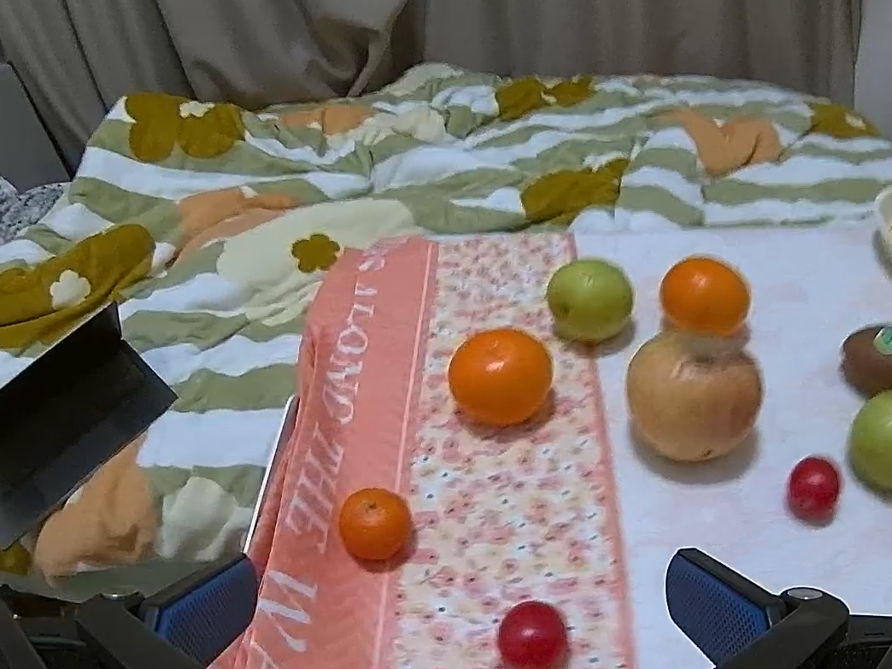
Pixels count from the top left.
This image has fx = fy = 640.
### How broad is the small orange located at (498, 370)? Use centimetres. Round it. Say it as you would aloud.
Six centimetres.

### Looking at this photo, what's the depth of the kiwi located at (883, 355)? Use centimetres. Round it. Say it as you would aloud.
Thirty-two centimetres.

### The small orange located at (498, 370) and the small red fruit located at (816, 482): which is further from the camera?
The small orange.

